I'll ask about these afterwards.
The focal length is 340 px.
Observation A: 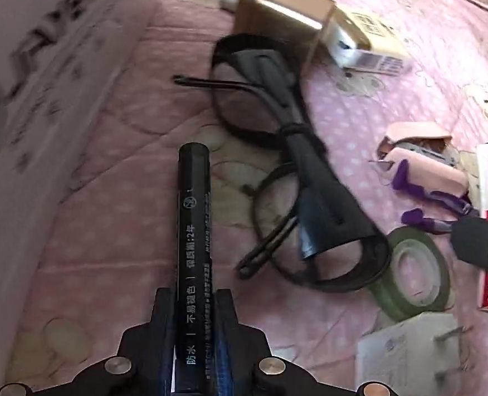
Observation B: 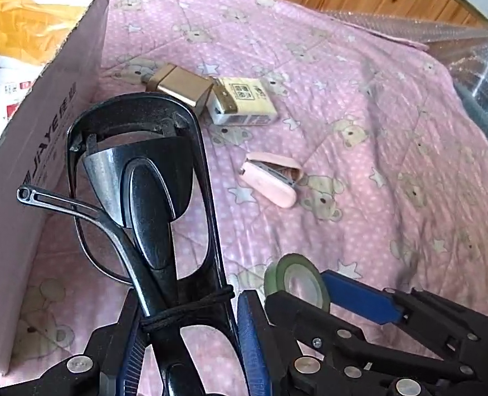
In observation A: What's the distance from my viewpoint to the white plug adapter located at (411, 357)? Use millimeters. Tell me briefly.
Roughly 133 mm from the viewpoint.
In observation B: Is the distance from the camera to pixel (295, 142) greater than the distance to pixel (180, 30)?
No.
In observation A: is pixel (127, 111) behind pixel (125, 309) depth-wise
Yes.
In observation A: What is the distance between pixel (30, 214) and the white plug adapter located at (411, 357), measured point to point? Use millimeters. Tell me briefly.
It comes to 168 mm.
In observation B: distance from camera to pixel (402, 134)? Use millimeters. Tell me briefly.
Close to 501 mm.
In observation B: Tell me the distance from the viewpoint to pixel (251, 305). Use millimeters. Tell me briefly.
About 107 mm from the camera.
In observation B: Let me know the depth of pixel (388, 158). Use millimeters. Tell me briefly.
Depth: 445 mm.
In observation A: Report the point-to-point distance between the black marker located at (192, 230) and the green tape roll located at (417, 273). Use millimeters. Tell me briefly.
It's about 114 mm.
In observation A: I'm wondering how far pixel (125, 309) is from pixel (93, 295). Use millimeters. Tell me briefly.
It's about 14 mm.
